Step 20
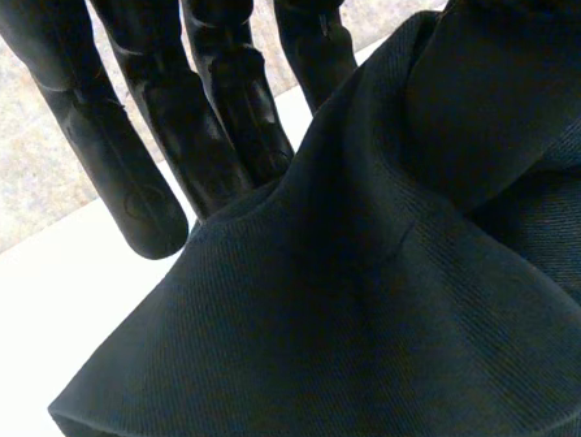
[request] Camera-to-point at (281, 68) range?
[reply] 72.8cm.
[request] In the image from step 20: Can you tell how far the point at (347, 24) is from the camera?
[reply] 74.3cm.
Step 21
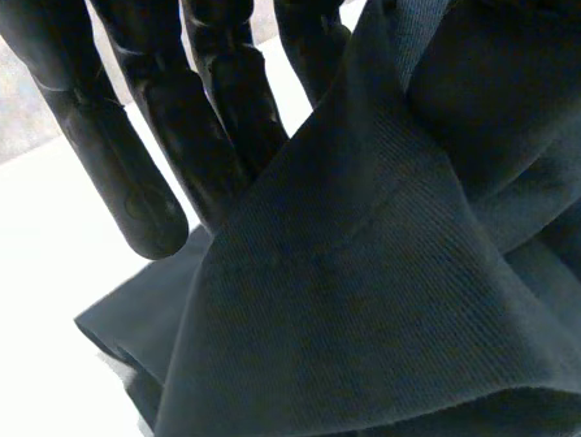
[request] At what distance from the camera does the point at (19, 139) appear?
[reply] 69.8cm.
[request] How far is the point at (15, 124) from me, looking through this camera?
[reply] 68.8cm.
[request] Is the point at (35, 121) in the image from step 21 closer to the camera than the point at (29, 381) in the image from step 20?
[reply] No.
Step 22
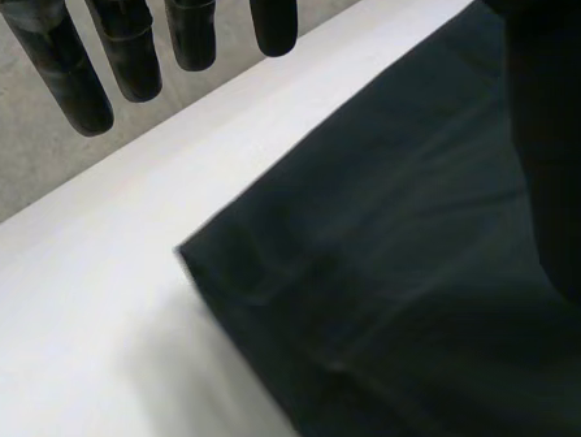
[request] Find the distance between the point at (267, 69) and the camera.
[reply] 69.1cm.
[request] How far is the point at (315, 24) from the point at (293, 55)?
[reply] 9.7cm.
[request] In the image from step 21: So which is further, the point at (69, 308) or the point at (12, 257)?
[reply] The point at (12, 257).
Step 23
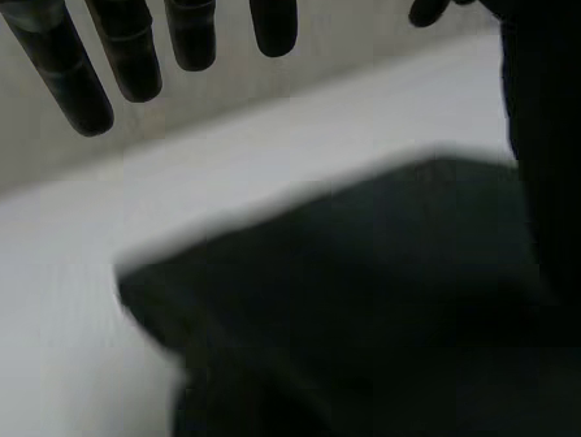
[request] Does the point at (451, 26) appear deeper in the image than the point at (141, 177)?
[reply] Yes.
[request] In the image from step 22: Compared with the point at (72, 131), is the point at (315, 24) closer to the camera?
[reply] No.
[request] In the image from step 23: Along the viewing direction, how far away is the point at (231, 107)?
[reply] 74.6cm.
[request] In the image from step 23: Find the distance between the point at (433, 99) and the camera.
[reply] 72.6cm.
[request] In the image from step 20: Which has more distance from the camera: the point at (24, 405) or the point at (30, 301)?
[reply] The point at (30, 301).
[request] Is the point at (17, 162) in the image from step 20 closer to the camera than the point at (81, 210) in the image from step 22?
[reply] No.
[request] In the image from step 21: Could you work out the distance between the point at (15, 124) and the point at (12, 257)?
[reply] 25.9cm.
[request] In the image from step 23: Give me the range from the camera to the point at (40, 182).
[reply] 64.5cm.
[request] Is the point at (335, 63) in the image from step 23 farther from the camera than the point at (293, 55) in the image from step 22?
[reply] Yes.
